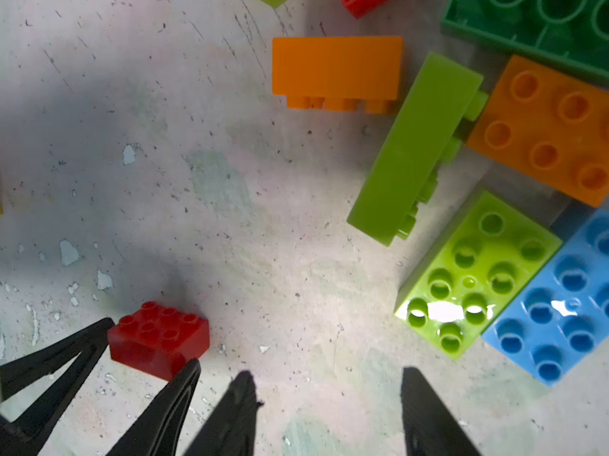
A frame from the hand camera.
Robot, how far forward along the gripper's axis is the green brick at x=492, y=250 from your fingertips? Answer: Around 41 millimetres forward.
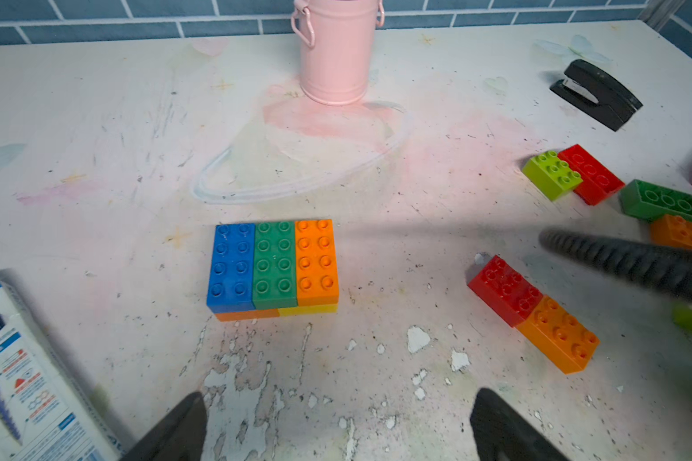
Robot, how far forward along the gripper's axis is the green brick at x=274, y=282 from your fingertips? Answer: Around 118 millimetres forward.
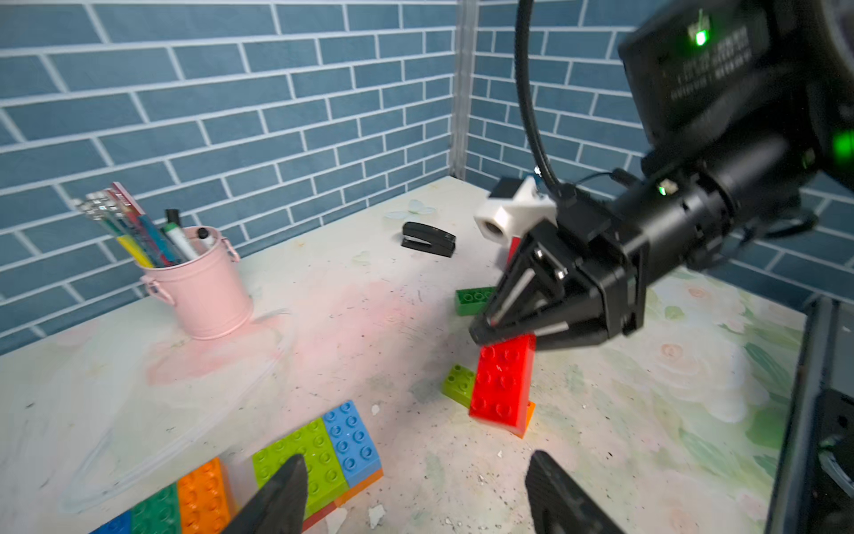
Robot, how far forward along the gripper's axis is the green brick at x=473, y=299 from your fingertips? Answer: Around 309 millimetres forward.
